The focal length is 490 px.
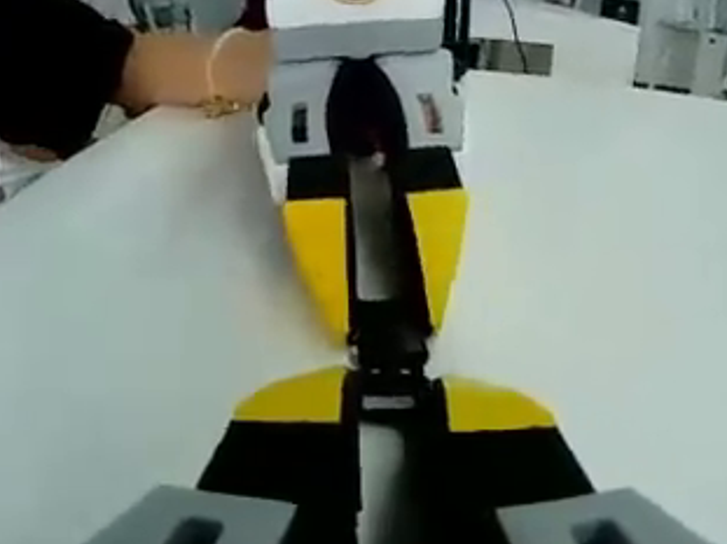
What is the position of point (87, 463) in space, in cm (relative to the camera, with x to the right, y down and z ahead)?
(-8.5, 6.3, 12.8)

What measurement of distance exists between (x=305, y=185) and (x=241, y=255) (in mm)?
68

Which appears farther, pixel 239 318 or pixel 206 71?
pixel 206 71

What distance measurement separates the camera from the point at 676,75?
3.568m

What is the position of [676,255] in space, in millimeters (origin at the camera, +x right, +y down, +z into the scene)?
(172, -2, 234)

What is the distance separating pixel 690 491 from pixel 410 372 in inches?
4.05

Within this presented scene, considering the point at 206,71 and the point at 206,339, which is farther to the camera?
the point at 206,71

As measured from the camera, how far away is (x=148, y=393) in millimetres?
156

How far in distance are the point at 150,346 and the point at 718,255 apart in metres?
0.291

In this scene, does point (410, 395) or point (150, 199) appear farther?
point (150, 199)

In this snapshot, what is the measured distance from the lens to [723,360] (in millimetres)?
168

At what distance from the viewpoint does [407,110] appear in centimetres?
18.4

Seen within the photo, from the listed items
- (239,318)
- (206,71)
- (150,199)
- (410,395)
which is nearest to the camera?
(410,395)

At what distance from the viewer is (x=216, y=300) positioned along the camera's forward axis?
202mm

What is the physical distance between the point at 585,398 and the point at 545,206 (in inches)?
5.90

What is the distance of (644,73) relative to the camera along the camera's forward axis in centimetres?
372.4

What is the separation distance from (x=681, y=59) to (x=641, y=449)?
15.503 feet

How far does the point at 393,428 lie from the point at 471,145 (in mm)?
267

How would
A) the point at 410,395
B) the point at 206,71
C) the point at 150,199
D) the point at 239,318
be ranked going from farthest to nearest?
the point at 206,71 > the point at 150,199 > the point at 239,318 > the point at 410,395

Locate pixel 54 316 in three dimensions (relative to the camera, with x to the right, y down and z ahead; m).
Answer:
(-0.129, 0.025, 0.178)

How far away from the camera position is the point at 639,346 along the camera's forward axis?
0.591 feet

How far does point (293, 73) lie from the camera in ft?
0.587

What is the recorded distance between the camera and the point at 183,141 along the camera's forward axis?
1.145ft
